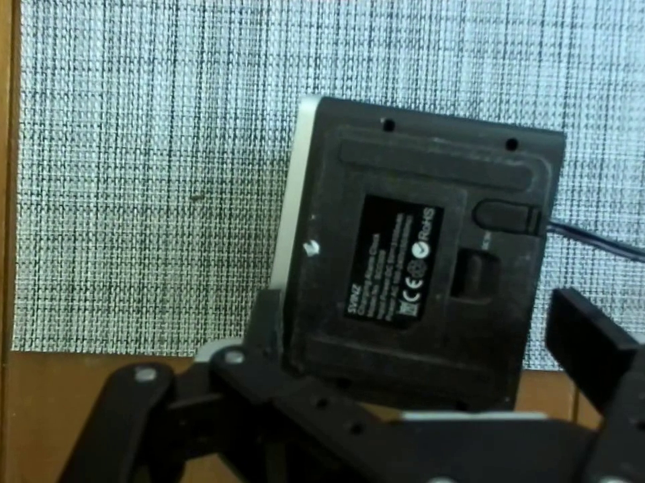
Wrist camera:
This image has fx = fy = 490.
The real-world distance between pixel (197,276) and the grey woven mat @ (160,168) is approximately 4.9cm.
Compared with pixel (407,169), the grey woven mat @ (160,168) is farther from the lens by 5.7cm.
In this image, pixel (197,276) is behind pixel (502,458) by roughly 12.7cm.
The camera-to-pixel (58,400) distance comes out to 21.5cm.
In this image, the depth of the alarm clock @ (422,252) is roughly 15.2cm.
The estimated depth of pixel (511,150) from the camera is 15.0cm.
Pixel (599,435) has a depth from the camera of 7.9cm.
